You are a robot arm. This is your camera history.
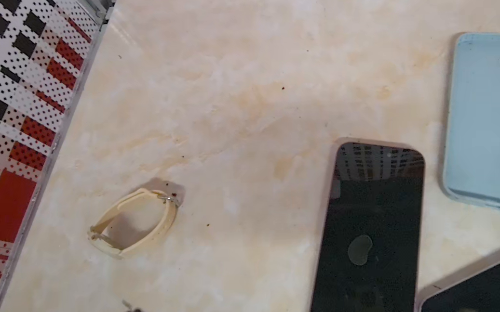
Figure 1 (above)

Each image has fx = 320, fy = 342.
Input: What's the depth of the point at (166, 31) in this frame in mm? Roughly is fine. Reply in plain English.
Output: Along the camera's viewing axis, the point at (166, 31) is 403 mm out.
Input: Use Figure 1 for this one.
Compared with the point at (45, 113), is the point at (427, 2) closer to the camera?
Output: yes
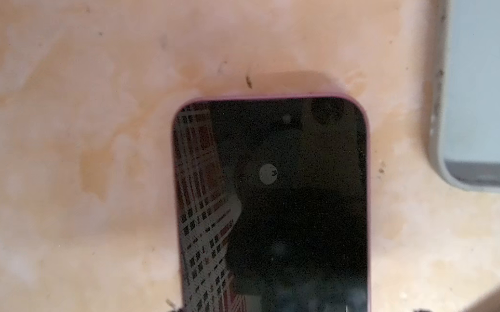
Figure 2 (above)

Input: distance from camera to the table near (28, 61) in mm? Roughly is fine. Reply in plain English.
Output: The table near (28, 61) sits 143 mm from the camera.
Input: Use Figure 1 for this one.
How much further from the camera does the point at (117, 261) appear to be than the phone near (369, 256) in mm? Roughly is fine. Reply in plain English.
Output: The offset in depth of the point at (117, 261) relative to the phone near (369, 256) is 70 mm.
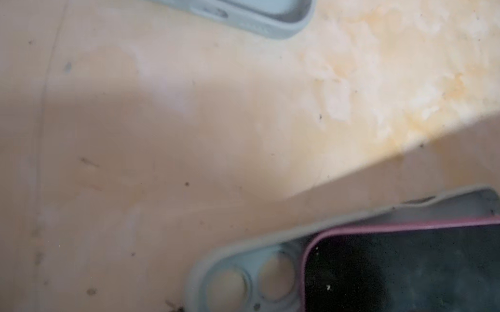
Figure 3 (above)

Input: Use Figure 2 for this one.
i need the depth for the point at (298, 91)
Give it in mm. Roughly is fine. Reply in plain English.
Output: The distance from the camera to the point at (298, 91) is 121 mm.
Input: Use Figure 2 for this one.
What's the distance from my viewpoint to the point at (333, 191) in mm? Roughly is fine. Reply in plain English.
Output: Seen from the camera, the point at (333, 191) lies at a depth of 120 mm.
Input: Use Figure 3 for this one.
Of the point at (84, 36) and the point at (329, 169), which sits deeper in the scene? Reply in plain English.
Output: Comparing the point at (329, 169) and the point at (84, 36), the more distant object is the point at (329, 169).
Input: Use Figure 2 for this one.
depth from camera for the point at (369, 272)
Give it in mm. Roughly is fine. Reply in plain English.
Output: From the look of it, the point at (369, 272) is 122 mm from the camera.
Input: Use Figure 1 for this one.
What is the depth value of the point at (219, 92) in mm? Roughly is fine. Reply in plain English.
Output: The point at (219, 92) lies at roughly 344 mm from the camera.
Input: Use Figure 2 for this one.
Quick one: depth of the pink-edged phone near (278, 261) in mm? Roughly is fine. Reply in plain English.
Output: Measured from the camera, the pink-edged phone near (278, 261) is 128 mm away.
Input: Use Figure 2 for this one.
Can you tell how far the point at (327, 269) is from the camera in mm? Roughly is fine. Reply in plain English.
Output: The point at (327, 269) appears at a camera distance of 124 mm.
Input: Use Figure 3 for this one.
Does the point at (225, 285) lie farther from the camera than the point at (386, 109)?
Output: no
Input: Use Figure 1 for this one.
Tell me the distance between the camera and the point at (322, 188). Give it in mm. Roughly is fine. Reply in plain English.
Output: The photo places the point at (322, 188) at a depth of 269 mm.
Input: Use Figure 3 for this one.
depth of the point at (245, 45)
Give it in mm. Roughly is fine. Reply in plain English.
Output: Along the camera's viewing axis, the point at (245, 45) is 118 mm out.
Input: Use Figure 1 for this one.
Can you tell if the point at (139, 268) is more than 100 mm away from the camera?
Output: yes
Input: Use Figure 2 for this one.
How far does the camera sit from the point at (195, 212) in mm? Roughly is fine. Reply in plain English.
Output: The depth of the point at (195, 212) is 134 mm.
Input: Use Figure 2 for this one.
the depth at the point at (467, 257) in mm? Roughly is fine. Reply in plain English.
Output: From the lens, the point at (467, 257) is about 114 mm away.
